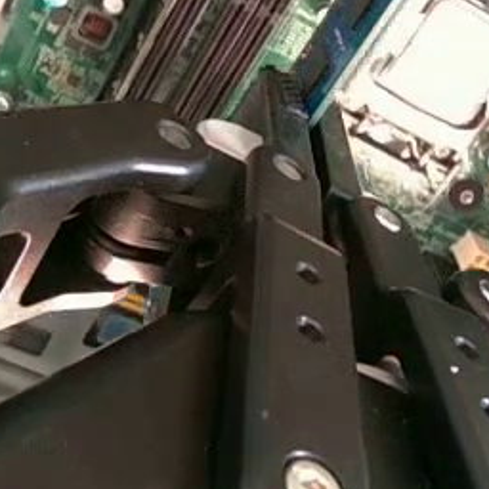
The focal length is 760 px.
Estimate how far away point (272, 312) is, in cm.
8.6
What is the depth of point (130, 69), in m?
0.21
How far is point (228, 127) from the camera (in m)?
0.14
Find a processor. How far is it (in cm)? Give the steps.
Pixel: (455, 44)
Endpoints: (420, 109), (488, 6)
Size in pixels = √((488 - 420)² + (109 - 6)²) = 123 px
True size ≈ 3.6 cm
Depth = focal length × true size / size in pixels = 760 × 3.6 / 123 = 22.2 cm
